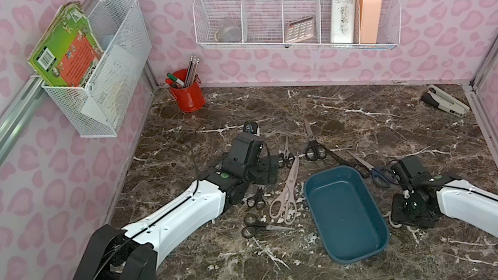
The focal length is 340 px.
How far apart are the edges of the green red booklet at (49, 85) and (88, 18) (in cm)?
18.3
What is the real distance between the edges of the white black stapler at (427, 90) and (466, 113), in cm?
14.2
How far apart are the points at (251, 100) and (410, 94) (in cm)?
56.9
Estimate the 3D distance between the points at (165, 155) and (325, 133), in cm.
50.9
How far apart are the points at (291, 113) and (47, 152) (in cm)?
67.6
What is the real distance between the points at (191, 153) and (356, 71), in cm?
64.1
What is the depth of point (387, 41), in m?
0.995
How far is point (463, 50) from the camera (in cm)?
116.9
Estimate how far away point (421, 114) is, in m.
1.146
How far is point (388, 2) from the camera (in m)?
0.980
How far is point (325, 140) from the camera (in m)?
1.079
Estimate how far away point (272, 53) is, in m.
1.173
